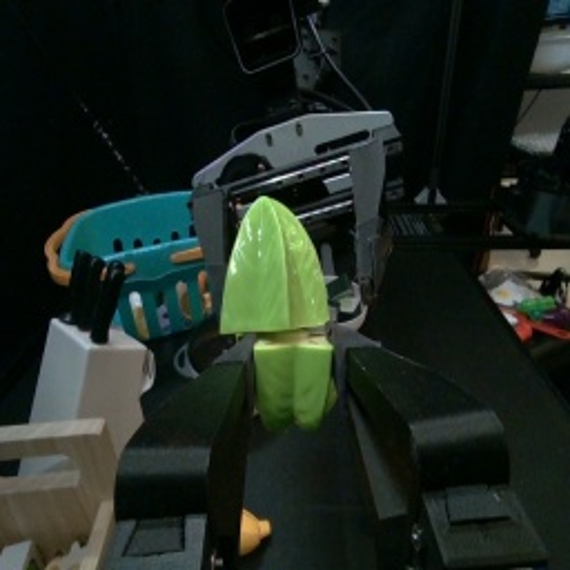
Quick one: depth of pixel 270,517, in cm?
Approximately 32.8cm

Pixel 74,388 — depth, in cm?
Approximately 28.4cm

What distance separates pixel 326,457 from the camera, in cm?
Approximately 37.1cm

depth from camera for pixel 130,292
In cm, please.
Approximately 44.2cm

